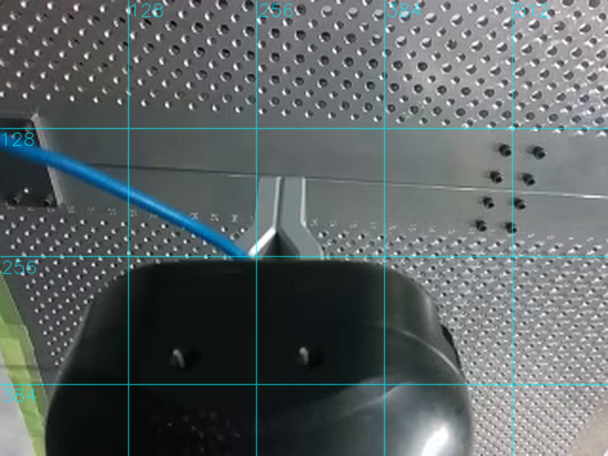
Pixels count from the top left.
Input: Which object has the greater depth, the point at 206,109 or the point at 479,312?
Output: Of the point at 206,109 and the point at 479,312, the one sitting further away is the point at 479,312.
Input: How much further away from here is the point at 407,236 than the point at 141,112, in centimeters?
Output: From the viewpoint, the point at 407,236 is farther than the point at 141,112 by approximately 8.1 cm.
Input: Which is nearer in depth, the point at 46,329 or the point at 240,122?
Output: Between the point at 46,329 and the point at 240,122, the lens is nearest to the point at 240,122.
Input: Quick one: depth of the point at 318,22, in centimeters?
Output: The point at 318,22 has a depth from the camera of 44.3 cm.
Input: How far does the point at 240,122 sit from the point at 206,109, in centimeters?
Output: The estimated distance from the point at 240,122 to the point at 206,109 is 3.1 cm.
